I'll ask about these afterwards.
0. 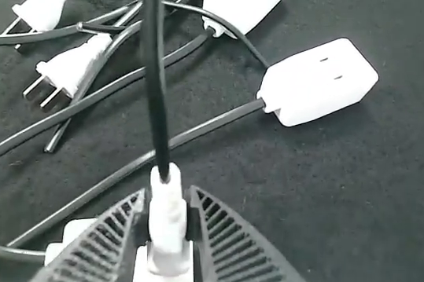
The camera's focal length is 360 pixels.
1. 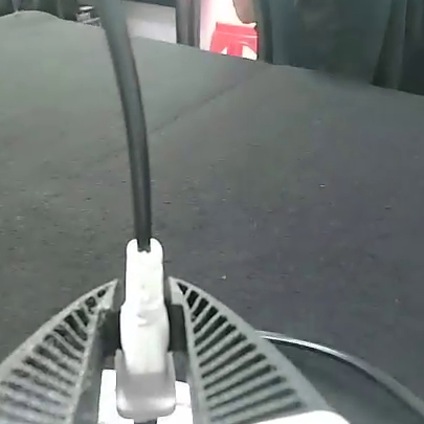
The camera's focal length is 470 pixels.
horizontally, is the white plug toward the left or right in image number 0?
left
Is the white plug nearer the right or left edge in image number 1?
left
